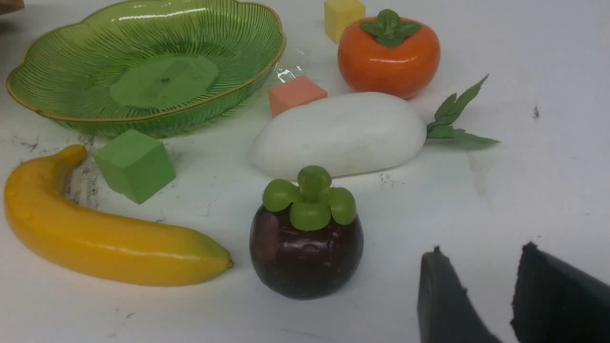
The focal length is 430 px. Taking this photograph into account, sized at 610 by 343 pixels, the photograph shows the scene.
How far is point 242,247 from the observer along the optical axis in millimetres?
280

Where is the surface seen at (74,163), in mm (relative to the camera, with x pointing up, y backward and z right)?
(12, -335, -185)

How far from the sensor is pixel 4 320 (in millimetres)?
250

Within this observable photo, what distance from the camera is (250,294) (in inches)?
10.00

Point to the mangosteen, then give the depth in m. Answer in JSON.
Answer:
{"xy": [305, 247], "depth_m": 0.218}

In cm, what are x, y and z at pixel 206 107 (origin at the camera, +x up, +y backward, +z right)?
(5.7, -34.8, -8.7)

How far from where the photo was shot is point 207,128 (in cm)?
37.4

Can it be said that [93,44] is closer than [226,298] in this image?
No

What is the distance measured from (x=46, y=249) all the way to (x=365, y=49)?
270 mm

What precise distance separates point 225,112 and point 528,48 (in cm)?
31.5

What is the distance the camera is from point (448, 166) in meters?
0.325

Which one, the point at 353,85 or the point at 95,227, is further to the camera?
the point at 353,85

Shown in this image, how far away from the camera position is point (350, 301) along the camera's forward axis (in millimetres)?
248

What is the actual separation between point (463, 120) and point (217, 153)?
207 mm

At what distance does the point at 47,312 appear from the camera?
0.253 metres

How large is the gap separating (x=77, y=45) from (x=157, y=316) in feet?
1.117

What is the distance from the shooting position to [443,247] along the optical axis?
0.890 feet

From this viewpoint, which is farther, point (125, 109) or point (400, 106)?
point (125, 109)
